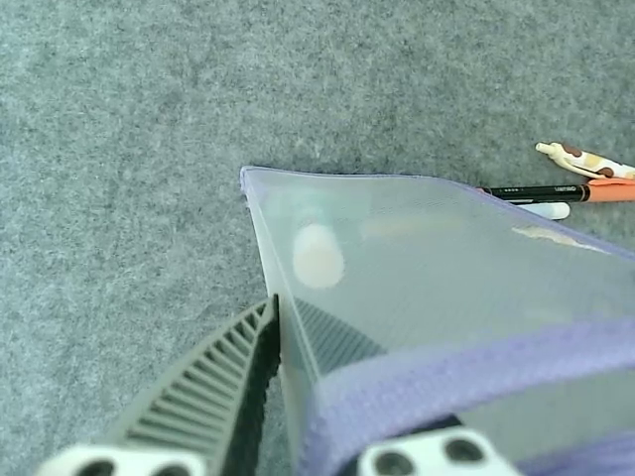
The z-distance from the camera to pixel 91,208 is 0.221 meters.
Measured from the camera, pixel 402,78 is 0.243 meters away.
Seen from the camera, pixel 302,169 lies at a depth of 0.237 meters.
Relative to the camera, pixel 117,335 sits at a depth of 0.223 meters.
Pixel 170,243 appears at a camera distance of 0.226 meters.
